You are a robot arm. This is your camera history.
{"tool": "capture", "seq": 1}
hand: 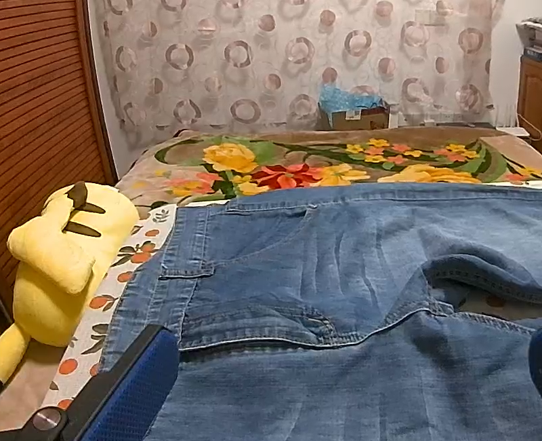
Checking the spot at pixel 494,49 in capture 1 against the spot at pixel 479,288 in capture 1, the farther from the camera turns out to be the spot at pixel 494,49 in capture 1.
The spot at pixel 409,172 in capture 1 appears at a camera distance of 1.2 m.
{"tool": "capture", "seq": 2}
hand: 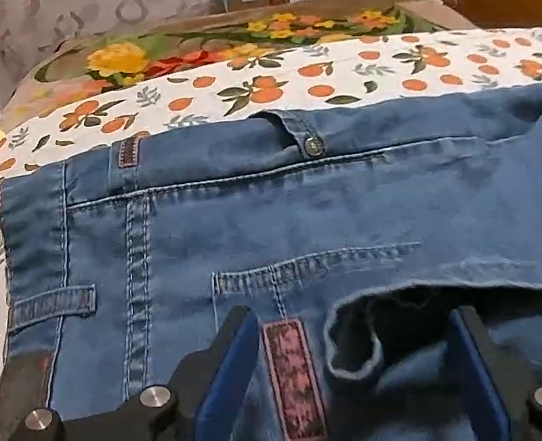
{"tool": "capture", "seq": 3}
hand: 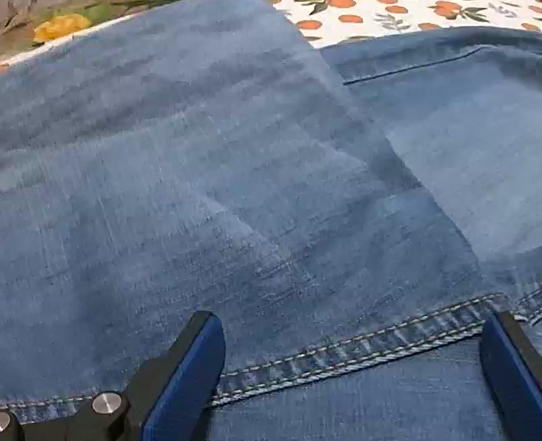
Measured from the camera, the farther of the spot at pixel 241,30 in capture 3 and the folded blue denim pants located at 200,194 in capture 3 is the spot at pixel 241,30 in capture 3.
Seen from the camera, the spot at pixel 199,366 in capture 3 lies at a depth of 0.1 m.
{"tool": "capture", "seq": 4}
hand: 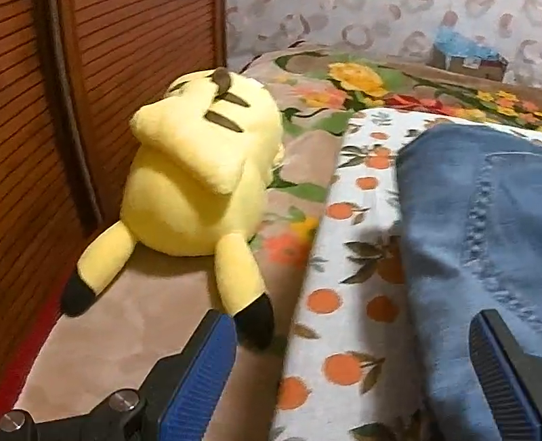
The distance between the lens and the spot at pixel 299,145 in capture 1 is 1.5 m.
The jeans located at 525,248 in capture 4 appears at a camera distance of 0.2 m.
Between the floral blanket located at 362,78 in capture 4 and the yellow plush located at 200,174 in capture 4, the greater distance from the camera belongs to the floral blanket.
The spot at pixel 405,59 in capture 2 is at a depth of 0.3 m.
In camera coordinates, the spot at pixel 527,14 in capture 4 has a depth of 1.6 m.
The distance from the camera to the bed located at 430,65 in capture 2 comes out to 0.3 m.
